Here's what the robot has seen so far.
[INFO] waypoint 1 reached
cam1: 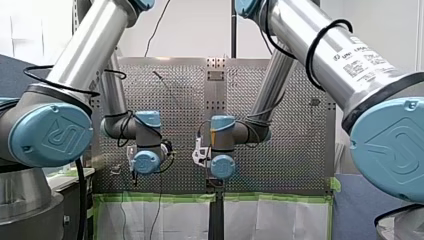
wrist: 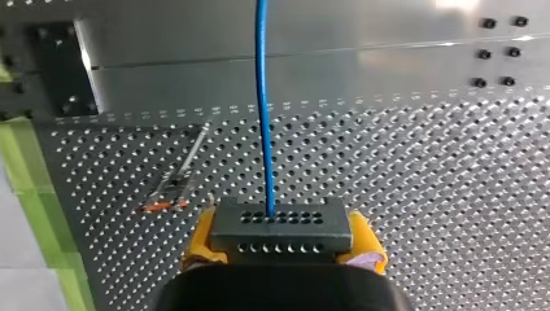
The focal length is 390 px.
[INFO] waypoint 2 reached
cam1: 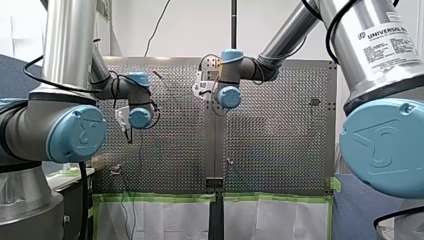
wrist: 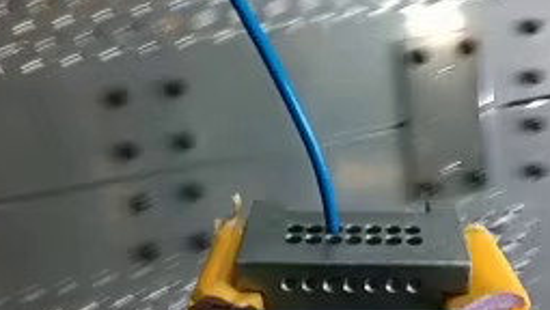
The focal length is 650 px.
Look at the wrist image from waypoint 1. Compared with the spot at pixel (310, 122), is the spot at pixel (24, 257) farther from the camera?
yes
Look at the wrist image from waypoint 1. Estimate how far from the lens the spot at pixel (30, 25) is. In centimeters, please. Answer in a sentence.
The picture puts the spot at pixel (30, 25) at a depth of 40.2 cm.
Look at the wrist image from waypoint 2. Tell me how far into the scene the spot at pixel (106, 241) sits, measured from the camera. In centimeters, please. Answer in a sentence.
Relative to the camera, the spot at pixel (106, 241) sits at a depth of 38.5 cm.
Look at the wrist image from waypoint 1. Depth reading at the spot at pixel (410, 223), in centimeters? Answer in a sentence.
The estimated depth of the spot at pixel (410, 223) from the camera is 50.1 cm.
